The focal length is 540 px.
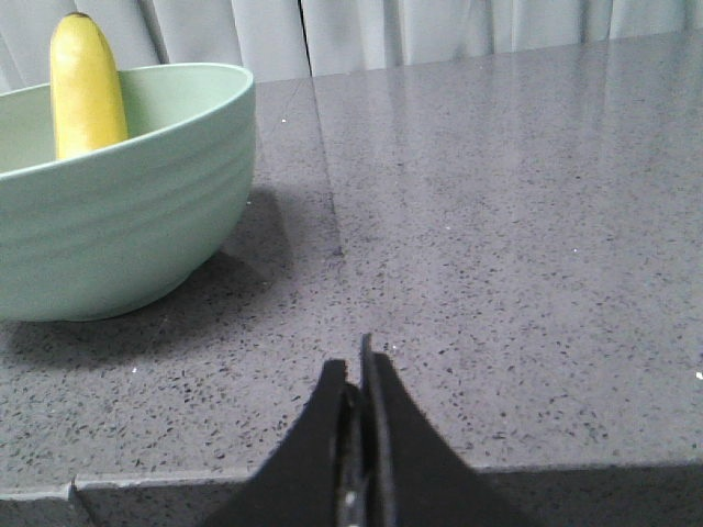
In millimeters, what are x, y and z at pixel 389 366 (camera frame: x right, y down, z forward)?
(8, 23, 108)

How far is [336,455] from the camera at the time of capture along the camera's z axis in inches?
3.08

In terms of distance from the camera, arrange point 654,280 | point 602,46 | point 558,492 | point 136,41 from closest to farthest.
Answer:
point 558,492
point 654,280
point 602,46
point 136,41

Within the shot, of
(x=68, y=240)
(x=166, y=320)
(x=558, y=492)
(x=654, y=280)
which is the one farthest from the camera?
(x=166, y=320)

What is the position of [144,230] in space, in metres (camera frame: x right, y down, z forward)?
(-0.084, -0.009, 0.223)

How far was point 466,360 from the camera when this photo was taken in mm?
219

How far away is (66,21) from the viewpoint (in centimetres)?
32.9

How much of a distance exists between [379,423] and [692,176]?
33.3 centimetres

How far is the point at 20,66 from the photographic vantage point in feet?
2.463

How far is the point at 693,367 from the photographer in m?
0.202

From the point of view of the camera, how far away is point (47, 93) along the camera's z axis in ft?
1.140

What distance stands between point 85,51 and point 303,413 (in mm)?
312

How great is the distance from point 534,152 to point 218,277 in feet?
0.819

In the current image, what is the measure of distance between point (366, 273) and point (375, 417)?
0.199 meters

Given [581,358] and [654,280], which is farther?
[654,280]

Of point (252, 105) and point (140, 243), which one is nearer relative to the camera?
point (140, 243)

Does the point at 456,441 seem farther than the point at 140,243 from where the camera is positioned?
No

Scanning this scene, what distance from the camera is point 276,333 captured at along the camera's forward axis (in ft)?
0.825

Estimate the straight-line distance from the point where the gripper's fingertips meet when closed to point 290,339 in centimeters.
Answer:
13.3

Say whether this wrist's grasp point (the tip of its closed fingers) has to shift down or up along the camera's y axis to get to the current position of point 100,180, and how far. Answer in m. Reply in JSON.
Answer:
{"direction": "up", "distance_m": 0.058}

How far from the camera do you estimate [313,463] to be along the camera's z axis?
76 mm

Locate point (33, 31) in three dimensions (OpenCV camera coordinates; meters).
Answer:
(-0.419, -0.292, 0.725)

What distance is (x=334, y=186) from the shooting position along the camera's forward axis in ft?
1.300

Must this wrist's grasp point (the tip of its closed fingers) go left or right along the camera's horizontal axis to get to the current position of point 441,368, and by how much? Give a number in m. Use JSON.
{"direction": "right", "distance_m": 0.034}

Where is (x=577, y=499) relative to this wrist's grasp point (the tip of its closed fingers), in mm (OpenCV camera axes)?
(71, 49, 61)

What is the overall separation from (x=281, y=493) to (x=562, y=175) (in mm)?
340

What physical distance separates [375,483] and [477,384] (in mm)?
134
